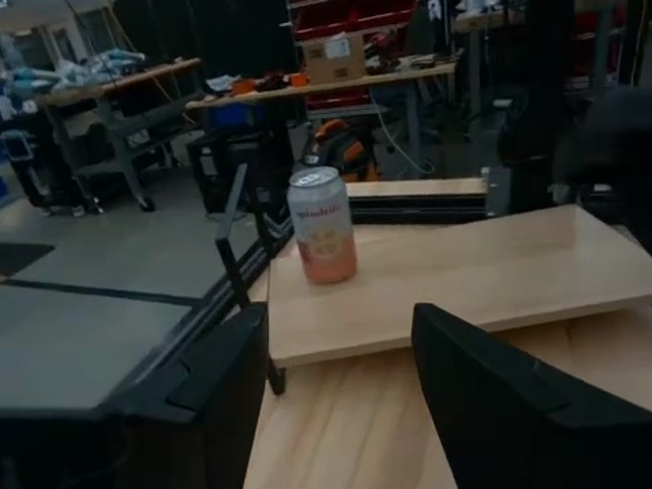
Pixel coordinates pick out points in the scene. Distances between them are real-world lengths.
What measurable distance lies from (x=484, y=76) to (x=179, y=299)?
2.29 metres

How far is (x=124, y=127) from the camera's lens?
133.87 inches

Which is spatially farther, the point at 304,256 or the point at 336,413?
the point at 304,256

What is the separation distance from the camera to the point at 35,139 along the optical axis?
3.53 m

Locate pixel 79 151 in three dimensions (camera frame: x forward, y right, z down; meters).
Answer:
(3.583, -2.074, -0.783)

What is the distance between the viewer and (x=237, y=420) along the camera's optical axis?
0.07 metres

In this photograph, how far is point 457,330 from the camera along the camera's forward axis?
0.09 m

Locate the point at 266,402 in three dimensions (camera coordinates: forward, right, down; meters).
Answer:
(0.431, -0.059, 0.157)

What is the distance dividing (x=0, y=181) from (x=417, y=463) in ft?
18.20

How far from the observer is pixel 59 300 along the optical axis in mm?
2531

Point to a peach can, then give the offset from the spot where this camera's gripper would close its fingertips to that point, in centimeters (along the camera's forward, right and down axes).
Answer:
(321, 224), offset (36.3, -1.0, -4.1)

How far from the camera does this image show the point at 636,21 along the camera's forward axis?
11.357ft

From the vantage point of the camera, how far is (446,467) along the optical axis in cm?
34.2

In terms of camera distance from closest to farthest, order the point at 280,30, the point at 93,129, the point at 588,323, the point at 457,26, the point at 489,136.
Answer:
the point at 588,323, the point at 457,26, the point at 489,136, the point at 93,129, the point at 280,30

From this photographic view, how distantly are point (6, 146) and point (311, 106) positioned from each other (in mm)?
2661

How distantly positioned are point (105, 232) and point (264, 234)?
3.21 meters

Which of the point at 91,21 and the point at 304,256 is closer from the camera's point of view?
the point at 304,256

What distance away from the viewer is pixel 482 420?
0.07m
